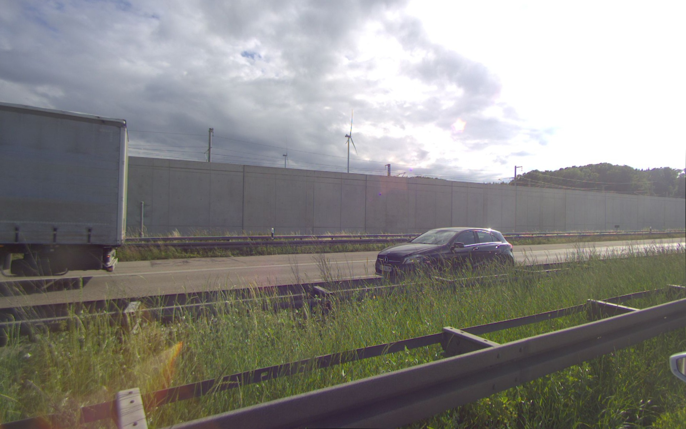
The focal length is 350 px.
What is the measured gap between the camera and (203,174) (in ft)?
74.8

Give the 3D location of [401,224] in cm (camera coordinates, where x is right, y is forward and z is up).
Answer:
(496, 3111, -62)

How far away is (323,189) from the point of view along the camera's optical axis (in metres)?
27.2

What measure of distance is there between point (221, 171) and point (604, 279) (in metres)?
22.5

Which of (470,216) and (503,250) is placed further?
(470,216)

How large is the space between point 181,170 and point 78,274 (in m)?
4.31

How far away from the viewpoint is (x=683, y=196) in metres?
64.7

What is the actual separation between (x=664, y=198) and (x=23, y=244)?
3196 inches

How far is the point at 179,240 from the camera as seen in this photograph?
9.24 meters

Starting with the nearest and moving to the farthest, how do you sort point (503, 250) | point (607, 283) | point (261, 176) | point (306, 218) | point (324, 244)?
1. point (607, 283)
2. point (503, 250)
3. point (324, 244)
4. point (261, 176)
5. point (306, 218)

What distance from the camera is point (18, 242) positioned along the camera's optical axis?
2.79 m

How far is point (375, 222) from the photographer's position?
1168 inches

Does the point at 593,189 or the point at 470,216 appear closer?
the point at 470,216

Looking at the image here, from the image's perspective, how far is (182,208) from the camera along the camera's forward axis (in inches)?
365

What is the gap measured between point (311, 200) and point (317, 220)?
1.58 m

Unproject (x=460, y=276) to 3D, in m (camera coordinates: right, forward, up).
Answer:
(1.75, 5.36, -0.87)

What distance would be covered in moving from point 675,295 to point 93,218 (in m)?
10.8

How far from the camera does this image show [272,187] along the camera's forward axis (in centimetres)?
2512

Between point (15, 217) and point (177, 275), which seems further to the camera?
point (177, 275)

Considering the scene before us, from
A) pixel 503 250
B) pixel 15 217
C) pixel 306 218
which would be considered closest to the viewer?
pixel 503 250

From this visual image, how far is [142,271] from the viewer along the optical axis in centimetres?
1047

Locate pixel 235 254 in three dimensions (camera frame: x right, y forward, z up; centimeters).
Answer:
(-518, 1655, -170)

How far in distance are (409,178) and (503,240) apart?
73.0 feet
